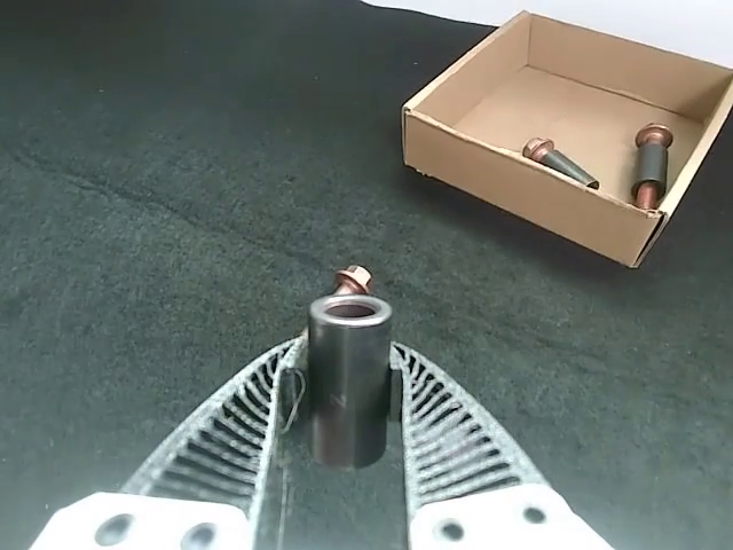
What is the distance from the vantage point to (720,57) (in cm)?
38.6

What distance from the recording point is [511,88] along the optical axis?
0.386m

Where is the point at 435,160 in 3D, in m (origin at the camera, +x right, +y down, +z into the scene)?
(0.044, -0.064, 0.312)

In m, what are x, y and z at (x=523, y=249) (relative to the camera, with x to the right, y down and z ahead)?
(0.091, -0.010, 0.291)

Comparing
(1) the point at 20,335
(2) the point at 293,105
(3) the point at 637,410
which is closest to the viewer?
(3) the point at 637,410

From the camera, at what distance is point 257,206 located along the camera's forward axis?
337 mm

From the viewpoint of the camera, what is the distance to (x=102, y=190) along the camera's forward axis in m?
0.362

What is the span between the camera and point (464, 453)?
0.093 meters

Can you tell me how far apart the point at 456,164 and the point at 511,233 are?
0.051m

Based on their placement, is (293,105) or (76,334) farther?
(293,105)

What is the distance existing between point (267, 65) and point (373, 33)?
99mm

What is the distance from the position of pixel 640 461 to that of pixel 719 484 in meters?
0.030

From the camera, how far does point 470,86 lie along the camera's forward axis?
353 millimetres

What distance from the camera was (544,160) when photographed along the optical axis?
0.308 m

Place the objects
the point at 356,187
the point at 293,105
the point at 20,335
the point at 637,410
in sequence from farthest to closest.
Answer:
the point at 293,105
the point at 356,187
the point at 20,335
the point at 637,410

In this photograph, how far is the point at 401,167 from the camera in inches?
13.64

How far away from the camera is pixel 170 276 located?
305 millimetres

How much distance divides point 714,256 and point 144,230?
33.2 cm

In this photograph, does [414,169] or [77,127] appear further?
[77,127]

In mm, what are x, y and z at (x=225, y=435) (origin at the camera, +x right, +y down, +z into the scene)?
(-25, 31, 96)

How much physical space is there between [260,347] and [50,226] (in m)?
0.184

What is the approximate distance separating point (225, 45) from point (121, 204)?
8.10 inches
